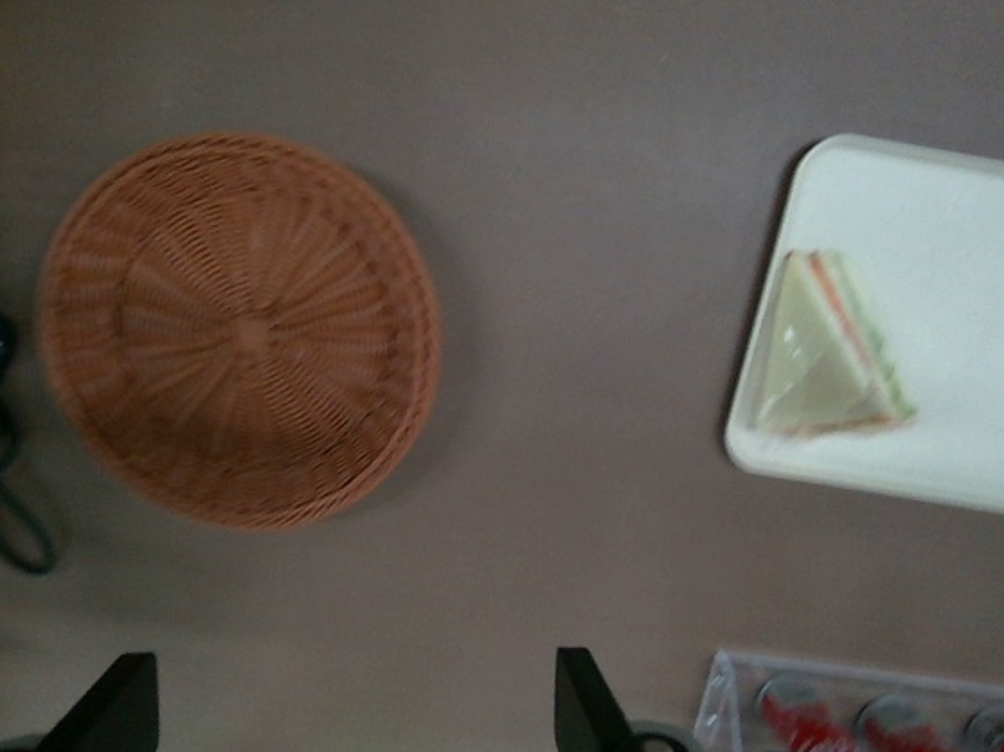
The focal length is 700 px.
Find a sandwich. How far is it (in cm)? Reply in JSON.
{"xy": [828, 353], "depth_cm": 55.5}
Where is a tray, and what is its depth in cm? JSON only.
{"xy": [956, 267], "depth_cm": 54.2}
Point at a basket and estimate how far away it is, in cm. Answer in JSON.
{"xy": [238, 328], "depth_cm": 54.2}
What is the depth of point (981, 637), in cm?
60.5
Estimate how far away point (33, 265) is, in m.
0.548
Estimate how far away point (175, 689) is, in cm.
62.1
